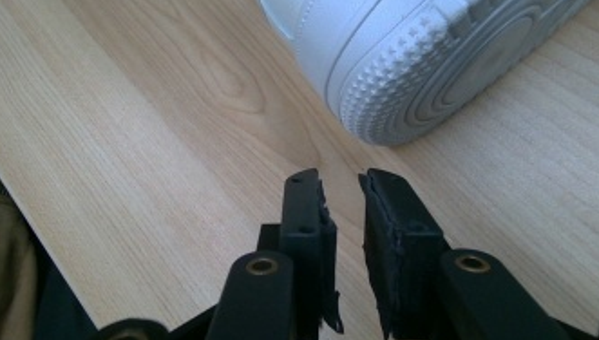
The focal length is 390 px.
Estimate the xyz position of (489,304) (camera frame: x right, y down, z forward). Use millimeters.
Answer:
(28, 20, 58)

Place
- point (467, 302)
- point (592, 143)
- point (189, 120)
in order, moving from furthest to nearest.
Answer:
point (189, 120) → point (592, 143) → point (467, 302)

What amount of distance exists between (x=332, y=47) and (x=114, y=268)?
139 millimetres

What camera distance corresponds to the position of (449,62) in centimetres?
9.8

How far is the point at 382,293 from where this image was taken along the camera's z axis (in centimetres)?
8.1

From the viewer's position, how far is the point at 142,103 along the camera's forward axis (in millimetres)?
191

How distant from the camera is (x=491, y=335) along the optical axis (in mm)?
52

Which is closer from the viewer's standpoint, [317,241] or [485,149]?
[317,241]

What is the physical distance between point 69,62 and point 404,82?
184 millimetres

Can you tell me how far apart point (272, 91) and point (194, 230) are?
2.77 inches

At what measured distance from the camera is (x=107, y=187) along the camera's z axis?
18.5cm

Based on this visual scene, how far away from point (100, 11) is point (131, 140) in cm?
7.5

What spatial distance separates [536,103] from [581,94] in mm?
17

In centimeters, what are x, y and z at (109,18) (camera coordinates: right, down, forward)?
(-9.8, -7.8, 20.5)

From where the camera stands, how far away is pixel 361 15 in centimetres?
9.5

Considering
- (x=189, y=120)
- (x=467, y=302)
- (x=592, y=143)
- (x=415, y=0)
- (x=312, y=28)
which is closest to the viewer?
(x=467, y=302)

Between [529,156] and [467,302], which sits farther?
[529,156]

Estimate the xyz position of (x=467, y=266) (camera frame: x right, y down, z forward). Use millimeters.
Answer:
(30, 17, 68)

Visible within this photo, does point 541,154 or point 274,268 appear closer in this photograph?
point 274,268

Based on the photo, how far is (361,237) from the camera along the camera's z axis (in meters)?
0.156

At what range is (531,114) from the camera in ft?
0.494

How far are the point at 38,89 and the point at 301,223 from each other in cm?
19.4

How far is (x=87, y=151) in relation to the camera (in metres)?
0.192
